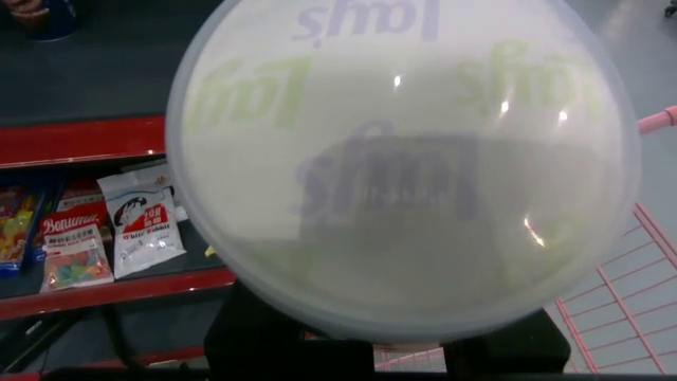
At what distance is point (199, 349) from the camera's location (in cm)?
97.8

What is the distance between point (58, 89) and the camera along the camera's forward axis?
0.375 metres

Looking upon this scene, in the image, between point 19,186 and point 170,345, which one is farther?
point 170,345

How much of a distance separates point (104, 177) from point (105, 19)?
0.379 meters

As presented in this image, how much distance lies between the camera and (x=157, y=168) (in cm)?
76.0

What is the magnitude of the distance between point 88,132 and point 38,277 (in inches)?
20.27

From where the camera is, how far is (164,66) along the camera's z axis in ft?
1.332

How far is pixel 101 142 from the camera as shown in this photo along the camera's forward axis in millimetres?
358

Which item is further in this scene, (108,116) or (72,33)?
(72,33)

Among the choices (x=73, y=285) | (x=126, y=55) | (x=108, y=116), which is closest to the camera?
(x=108, y=116)

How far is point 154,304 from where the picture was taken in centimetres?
104.2

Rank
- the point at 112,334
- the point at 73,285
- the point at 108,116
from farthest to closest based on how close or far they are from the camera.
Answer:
the point at 112,334 → the point at 73,285 → the point at 108,116

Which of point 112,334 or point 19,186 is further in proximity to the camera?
point 112,334

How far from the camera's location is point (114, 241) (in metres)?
0.698

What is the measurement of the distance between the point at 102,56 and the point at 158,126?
0.145 m

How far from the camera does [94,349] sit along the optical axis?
98.0 centimetres

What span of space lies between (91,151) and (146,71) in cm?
11.0

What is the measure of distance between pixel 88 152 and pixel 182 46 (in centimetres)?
17.3

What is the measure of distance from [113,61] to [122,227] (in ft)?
1.337

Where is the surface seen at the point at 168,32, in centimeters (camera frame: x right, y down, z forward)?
(-22.3, -20.9, 45.3)

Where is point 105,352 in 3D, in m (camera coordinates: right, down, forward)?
(-0.660, 0.455, 0.978)

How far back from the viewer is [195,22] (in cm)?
47.0

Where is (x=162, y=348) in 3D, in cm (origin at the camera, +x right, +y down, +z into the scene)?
(-50.3, 44.6, 98.6)
